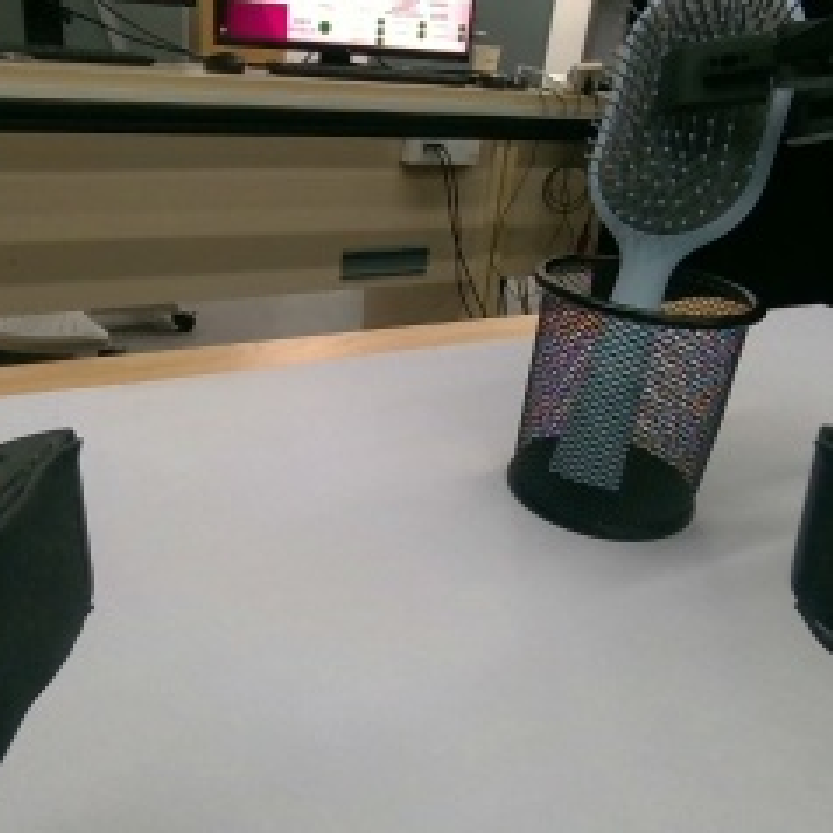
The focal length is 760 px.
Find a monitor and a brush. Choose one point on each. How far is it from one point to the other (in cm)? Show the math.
Monitor: at (327, 36), depth ≈ 168.3 cm
Brush: at (680, 159), depth ≈ 31.2 cm
Difference across the image ≈ 76.0 cm
Depth difference = 168.3 - 31.2 = 137.1 cm
Distance = √(difference across the image² + depth difference²) = √(76.0² + 137.1²) = 156.8 cm
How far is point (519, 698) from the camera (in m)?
0.230
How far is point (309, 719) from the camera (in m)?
0.218
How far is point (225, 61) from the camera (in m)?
1.458
